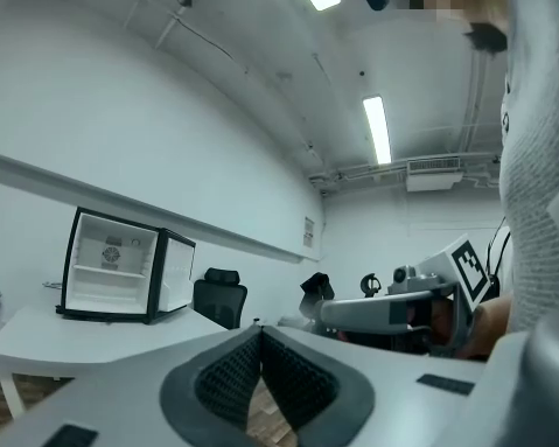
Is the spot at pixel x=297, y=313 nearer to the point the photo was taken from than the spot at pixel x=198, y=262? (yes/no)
No
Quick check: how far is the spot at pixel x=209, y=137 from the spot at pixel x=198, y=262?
Around 130 centimeters
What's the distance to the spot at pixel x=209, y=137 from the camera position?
Around 169 centimeters
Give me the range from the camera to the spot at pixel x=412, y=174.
Around 262 centimeters
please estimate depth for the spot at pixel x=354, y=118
Around 229 centimeters
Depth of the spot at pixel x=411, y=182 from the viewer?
Around 278 centimeters
